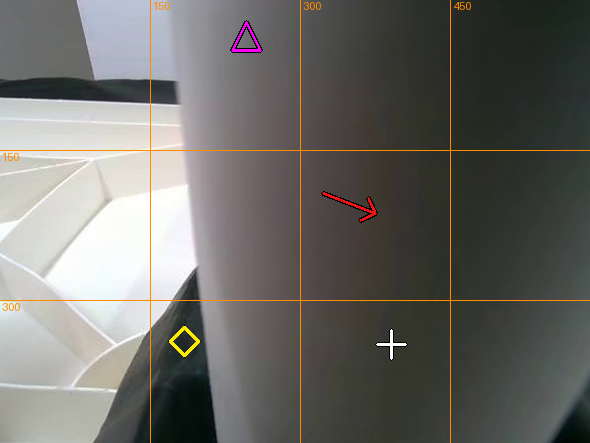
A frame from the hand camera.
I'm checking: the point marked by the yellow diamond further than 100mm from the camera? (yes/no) no
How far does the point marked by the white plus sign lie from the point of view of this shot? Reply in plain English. The point marked by the white plus sign sits 57mm from the camera.
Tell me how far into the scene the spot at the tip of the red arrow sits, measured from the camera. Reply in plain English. The camera is separated from the spot at the tip of the red arrow by 50mm.
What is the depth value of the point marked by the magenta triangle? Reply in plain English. From the look of it, the point marked by the magenta triangle is 49mm from the camera.
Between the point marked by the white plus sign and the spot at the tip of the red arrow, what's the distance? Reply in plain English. From the point marked by the white plus sign to the spot at the tip of the red arrow it is 19mm.
